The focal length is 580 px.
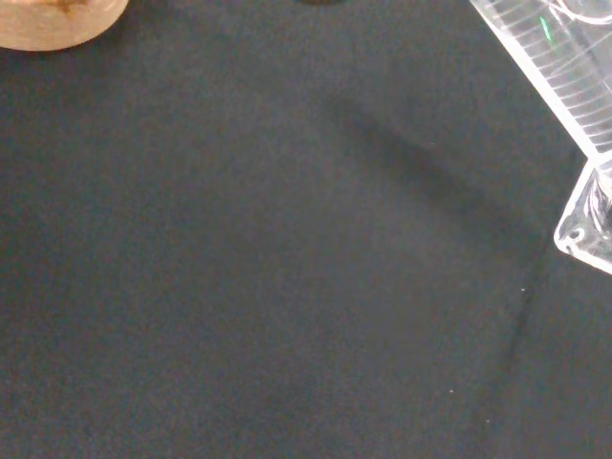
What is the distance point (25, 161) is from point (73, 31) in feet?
0.175

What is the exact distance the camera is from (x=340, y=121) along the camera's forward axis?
26.0 cm

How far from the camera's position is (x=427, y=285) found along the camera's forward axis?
249 mm

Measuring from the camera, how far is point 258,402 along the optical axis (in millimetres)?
210

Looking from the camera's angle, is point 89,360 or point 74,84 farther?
point 74,84

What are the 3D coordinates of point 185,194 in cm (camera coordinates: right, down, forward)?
(-4.8, -1.4, 22.5)

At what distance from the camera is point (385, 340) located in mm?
235

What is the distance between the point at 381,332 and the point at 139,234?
101 millimetres

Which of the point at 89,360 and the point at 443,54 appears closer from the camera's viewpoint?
the point at 89,360

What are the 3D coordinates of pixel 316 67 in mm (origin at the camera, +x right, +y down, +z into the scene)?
(4, -74, 264)

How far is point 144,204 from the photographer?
21.8cm

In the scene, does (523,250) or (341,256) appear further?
(523,250)

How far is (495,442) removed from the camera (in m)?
0.238

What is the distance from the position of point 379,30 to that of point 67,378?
0.674ft

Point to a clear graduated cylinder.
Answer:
[549, 62]

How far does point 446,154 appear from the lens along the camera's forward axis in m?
0.274

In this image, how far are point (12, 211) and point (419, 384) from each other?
0.164 m

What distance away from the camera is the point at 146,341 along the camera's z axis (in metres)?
0.204

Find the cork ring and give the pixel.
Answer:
(58, 24)
